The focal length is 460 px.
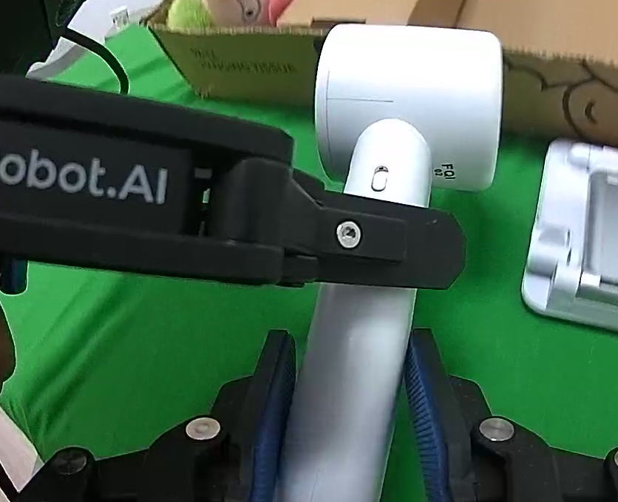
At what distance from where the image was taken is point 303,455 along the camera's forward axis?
0.098 metres

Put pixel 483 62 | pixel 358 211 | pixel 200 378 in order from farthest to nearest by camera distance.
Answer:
pixel 200 378 > pixel 483 62 > pixel 358 211

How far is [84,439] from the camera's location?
157 mm

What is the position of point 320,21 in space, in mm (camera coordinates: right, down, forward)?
(4, -112, 204)

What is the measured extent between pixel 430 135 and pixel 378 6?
115 millimetres

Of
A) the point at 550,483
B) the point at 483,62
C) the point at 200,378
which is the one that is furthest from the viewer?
the point at 200,378

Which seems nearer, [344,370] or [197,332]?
[344,370]

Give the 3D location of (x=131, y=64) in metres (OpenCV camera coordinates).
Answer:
(-0.142, -0.142, 0.316)

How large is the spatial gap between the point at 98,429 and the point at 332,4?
0.224 m

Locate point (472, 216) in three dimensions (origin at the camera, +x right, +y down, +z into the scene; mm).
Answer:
(67, -14, 180)

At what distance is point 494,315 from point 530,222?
1.81 inches

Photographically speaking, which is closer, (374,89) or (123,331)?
(374,89)

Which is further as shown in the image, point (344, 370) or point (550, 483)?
point (344, 370)

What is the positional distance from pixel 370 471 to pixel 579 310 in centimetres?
9.2

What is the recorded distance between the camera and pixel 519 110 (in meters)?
0.181

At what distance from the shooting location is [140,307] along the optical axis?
0.636 feet

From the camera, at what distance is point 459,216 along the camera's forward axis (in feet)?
0.592

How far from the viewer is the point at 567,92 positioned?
0.160m

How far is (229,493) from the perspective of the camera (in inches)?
2.75

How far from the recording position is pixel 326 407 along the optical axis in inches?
3.93

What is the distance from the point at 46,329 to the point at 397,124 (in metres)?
0.187

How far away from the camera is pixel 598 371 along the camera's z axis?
12.8 cm

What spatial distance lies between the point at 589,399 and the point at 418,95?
0.112 m
